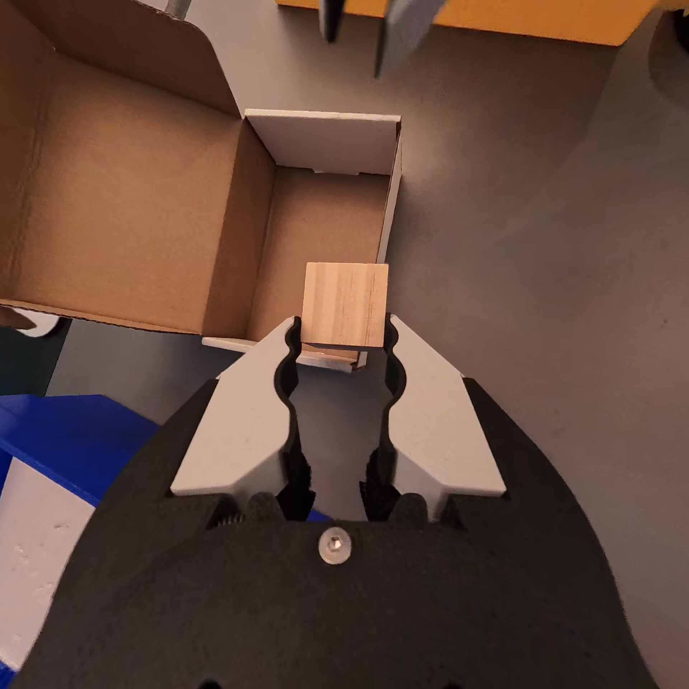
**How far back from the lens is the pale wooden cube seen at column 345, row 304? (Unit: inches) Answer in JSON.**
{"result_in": 5.2}

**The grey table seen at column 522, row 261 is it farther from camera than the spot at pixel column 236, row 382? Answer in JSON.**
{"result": true}

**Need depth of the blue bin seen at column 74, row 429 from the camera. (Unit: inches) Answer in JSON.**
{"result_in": 7.7}

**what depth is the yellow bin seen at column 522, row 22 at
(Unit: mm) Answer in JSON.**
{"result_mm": 199}

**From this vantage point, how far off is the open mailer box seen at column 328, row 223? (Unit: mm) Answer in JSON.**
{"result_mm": 232}

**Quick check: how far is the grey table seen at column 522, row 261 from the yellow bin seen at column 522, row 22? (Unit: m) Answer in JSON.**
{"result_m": 0.163}

